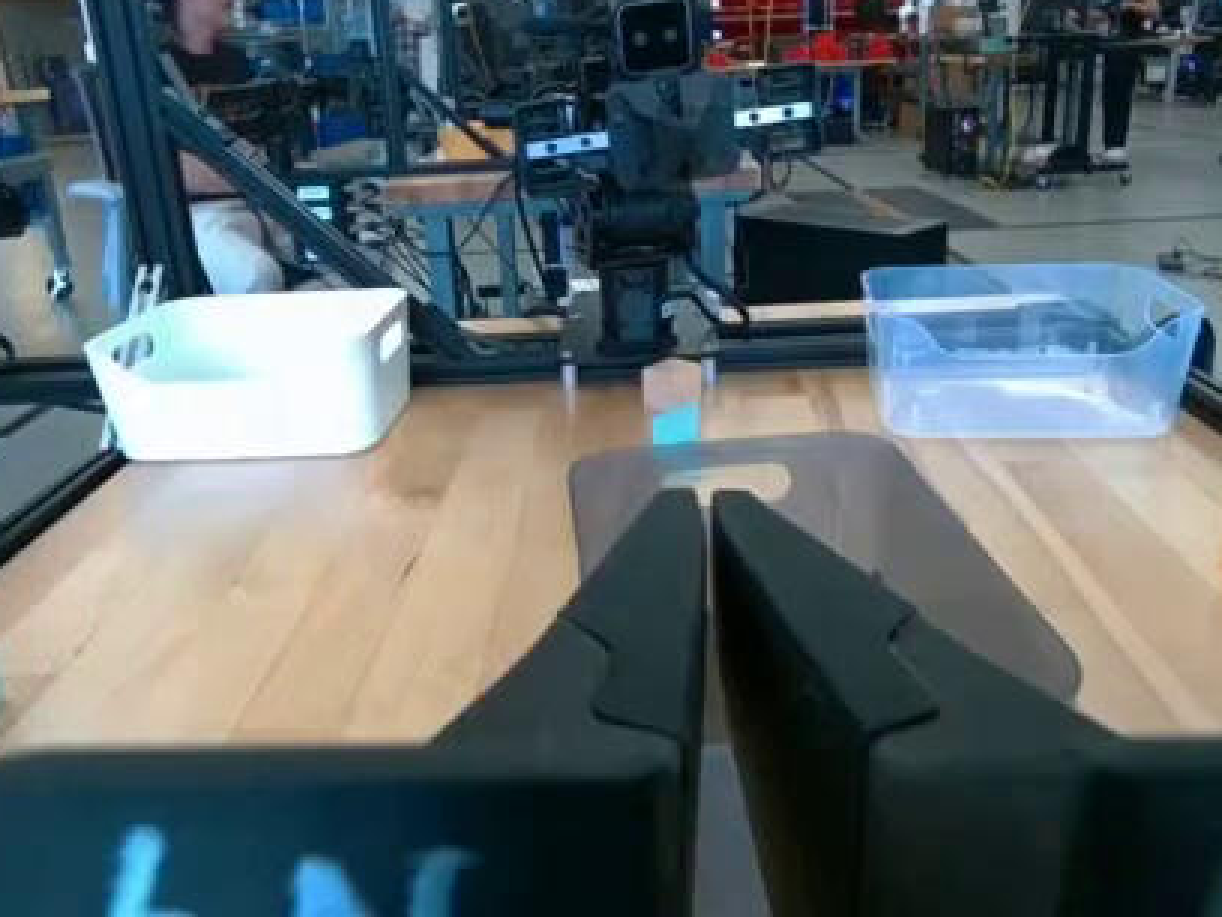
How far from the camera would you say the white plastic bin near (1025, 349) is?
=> The camera depth at the white plastic bin near (1025, 349) is 29.8in.
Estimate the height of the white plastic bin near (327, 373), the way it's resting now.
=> The white plastic bin near (327, 373) stands 3.0in high.
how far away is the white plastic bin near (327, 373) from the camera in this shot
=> The estimated depth of the white plastic bin near (327, 373) from the camera is 25.2in.
